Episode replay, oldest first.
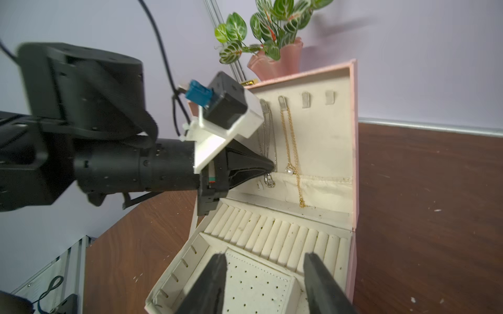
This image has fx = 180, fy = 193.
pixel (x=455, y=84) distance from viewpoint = 32.2 centimeters.
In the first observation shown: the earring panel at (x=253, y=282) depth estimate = 21.0 centimeters.
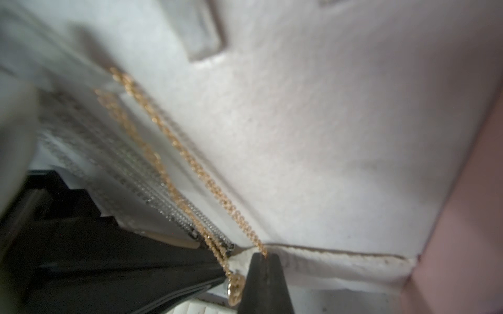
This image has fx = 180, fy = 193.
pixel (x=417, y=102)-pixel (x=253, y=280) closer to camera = Pixel (x=417, y=102).
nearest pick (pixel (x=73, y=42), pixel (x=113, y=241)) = Pixel (x=73, y=42).
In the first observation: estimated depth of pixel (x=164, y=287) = 26.0 centimeters.
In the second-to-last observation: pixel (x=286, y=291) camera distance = 19.2 centimeters.
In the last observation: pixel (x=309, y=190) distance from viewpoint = 6.6 centimeters.
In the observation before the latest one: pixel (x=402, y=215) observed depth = 28.2 centimeters.
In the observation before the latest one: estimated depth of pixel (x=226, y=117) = 15.2 centimeters.
